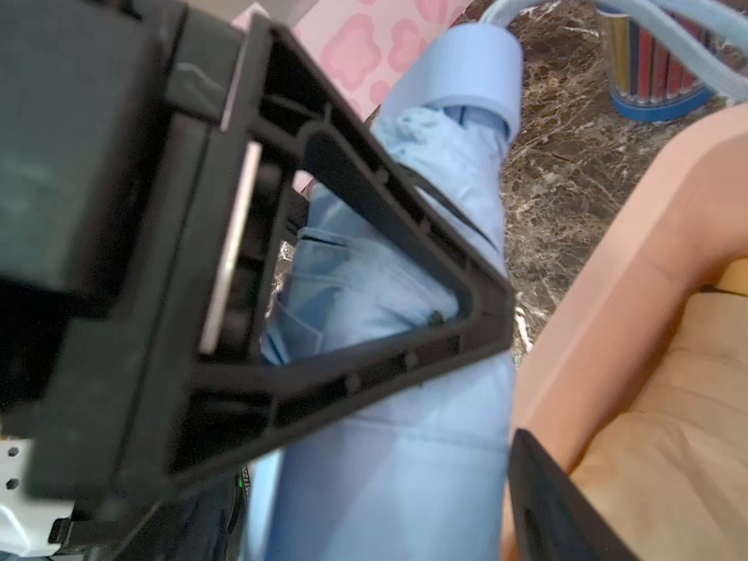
finger-to-pencil tub at (651, 72) gap = 308mm.
the beige folded umbrella at (730, 401) left or right of hand = Right.
fingers to the beige folded umbrella at (730, 401) forward along the tool axis = 40mm.
